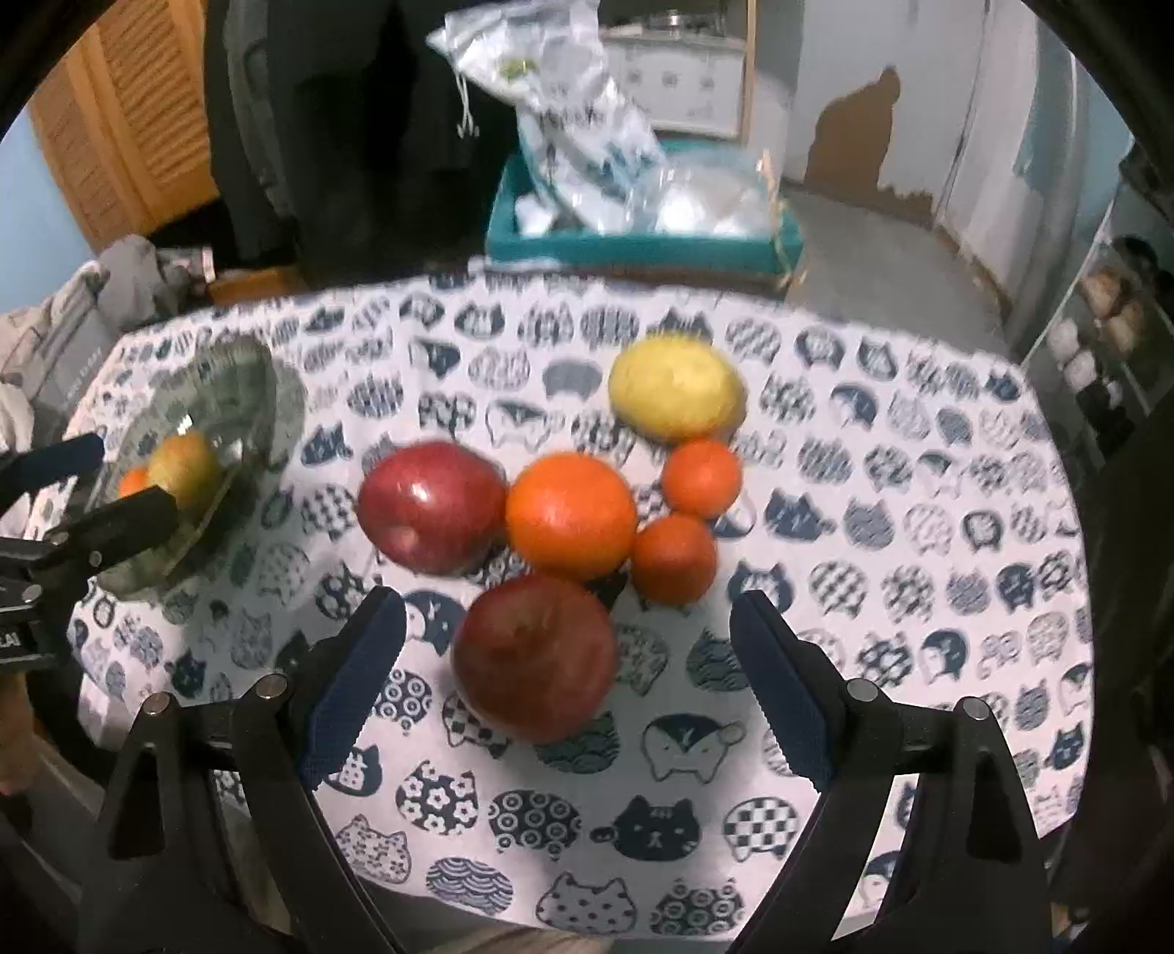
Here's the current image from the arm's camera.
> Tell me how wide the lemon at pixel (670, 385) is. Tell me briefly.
Probably around 75 millimetres.
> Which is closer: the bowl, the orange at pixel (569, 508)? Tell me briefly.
The orange, I think.
